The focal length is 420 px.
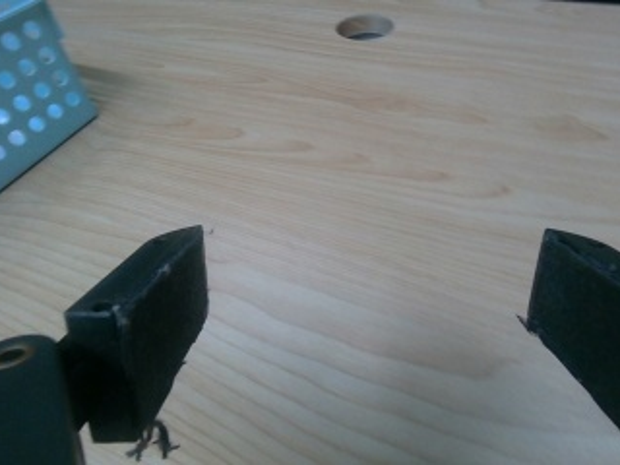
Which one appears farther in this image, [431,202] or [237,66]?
[237,66]

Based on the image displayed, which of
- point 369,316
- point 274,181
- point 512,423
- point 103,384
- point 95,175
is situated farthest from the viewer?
point 95,175

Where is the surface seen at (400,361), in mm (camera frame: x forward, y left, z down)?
(170, -37, 52)

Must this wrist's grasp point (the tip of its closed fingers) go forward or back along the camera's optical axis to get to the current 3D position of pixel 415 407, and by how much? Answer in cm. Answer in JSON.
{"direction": "forward", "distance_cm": 4.6}

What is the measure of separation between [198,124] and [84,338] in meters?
0.249

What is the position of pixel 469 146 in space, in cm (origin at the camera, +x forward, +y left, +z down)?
(24.9, -9.6, -5.2)

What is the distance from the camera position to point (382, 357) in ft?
0.563

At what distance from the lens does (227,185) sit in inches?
9.82

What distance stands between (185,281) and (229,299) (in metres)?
0.117

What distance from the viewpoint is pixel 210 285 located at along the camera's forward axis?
8.05 inches

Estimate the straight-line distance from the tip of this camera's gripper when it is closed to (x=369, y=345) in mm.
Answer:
76

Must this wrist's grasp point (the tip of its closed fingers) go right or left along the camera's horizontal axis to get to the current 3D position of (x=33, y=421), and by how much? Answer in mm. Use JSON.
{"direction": "left", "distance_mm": 46}

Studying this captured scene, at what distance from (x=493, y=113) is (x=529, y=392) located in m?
0.180

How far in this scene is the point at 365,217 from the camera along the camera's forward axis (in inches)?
8.71

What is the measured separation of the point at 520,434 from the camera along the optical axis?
0.483 ft

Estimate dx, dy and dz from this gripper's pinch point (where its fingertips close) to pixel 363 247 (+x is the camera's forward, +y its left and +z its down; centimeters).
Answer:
(9.7, -1.3, 0.1)

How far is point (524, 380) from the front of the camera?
159 millimetres

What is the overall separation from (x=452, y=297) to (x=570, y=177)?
106 millimetres

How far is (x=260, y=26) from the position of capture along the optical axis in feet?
1.265

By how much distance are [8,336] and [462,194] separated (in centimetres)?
23.3

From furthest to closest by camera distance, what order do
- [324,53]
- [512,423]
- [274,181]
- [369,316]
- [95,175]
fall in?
[324,53] > [95,175] > [274,181] > [369,316] > [512,423]

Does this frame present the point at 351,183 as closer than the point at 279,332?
No

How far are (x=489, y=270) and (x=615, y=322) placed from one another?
0.126 metres

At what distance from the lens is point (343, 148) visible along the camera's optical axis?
0.852ft

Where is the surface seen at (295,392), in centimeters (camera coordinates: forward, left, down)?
(16.7, 0.6, 6.3)

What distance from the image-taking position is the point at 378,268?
200mm
